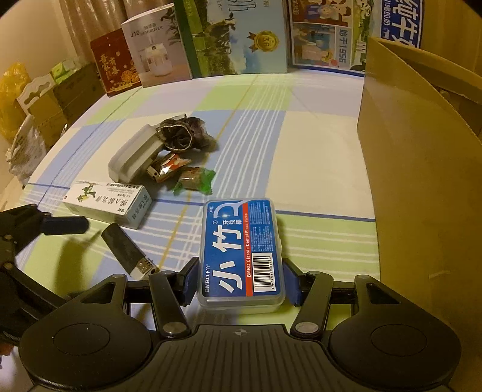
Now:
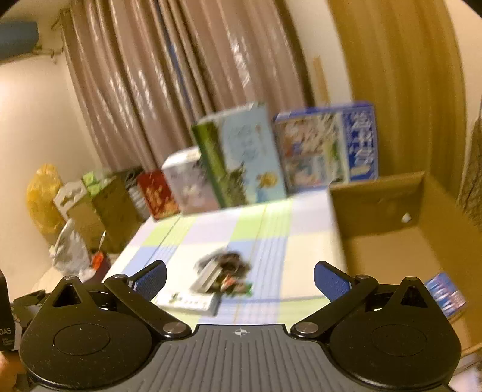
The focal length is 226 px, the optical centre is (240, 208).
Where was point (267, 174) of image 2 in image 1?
[263, 34]
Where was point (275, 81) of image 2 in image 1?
out of view
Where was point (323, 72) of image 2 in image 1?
out of view
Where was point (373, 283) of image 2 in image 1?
on the gripper
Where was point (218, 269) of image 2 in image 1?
[157, 141]
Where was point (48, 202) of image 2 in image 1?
[11, 103]
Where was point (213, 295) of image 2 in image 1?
[142, 187]
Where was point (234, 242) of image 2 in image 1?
[200, 111]
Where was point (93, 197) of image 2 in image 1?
[56, 86]
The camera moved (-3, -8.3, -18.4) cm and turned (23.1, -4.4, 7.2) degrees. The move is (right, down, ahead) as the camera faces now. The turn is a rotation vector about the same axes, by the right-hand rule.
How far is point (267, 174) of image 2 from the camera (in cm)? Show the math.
Same point in image 1: (263, 34)
Lens distortion: too large to triangulate
Depth ≈ 60.4 cm
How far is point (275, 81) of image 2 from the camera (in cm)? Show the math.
Same point in image 1: out of view, so can't triangulate
Depth ≈ 127.7 cm
